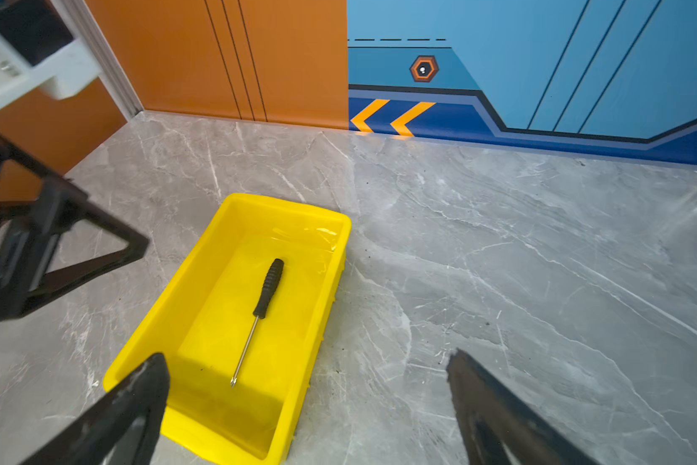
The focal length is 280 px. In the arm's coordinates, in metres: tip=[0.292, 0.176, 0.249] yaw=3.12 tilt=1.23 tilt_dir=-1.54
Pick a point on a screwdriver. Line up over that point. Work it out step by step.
Screwdriver: pixel (265, 293)
Going straight down, the gripper lands at: (341, 446)
Error right in the picture ≈ -0.081 m
Error up in the picture ≈ 0.140 m
Picture right, in the arm's axes = (cos(yaw), sin(yaw)) = (cos(3.12), sin(3.12)) = (-1.000, 0.022)
Picture up, in the arm's axes = (-sin(yaw), cos(yaw)) = (-0.022, -1.000)
Move = error right · picture right + error up · picture up = -0.081 · (-1.000, 0.022) + 0.140 · (-0.022, -1.000) = (0.078, -0.142) m
Goal = tip + move = (0.292, 0.176) + (0.078, -0.142) = (0.370, 0.034) m
Length of the move = √(0.078² + (-0.142)²) = 0.162 m
Lined up before the move (within 0.02 m)? 0.162 ≥ 0.02, so no
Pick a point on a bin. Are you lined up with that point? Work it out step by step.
Bin: pixel (289, 207)
Going straight down, the gripper lands at: (341, 446)
Error right in the picture ≈ -0.044 m
Error up in the picture ≈ 0.221 m
Picture right, in the arm's axes = (cos(yaw), sin(yaw)) = (cos(3.12), sin(3.12)) = (-1.000, 0.022)
Picture up, in the arm's axes = (-sin(yaw), cos(yaw)) = (-0.022, -1.000)
Move = error right · picture right + error up · picture up = -0.044 · (-1.000, 0.022) + 0.221 · (-0.022, -1.000) = (0.039, -0.222) m
Goal = tip + move = (0.292, 0.176) + (0.039, -0.222) = (0.331, -0.046) m
Length of the move = √(0.039² + (-0.222)²) = 0.225 m
Lined up (within 0.02 m)? 0.225 ≥ 0.02, so no
